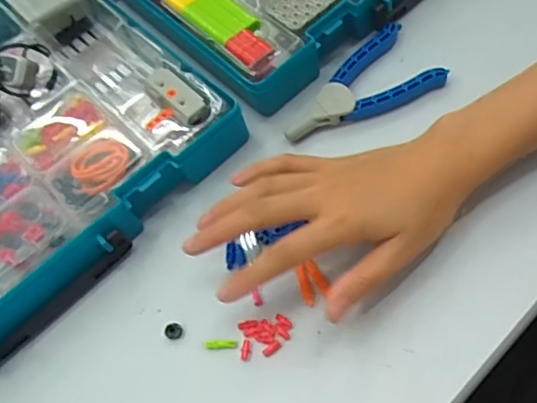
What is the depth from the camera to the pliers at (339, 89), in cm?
43.2
